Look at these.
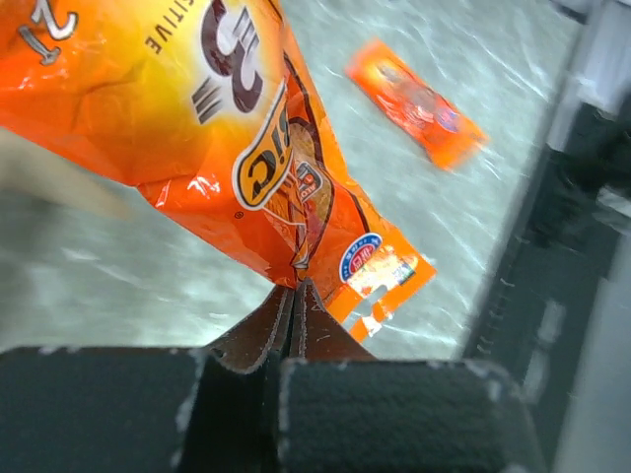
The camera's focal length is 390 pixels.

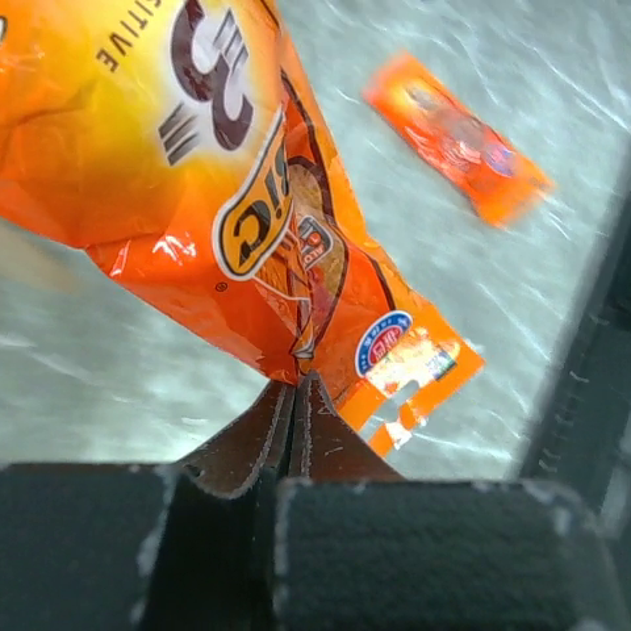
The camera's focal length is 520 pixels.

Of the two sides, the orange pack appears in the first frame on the right.
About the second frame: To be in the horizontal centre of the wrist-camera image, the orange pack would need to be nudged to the left.
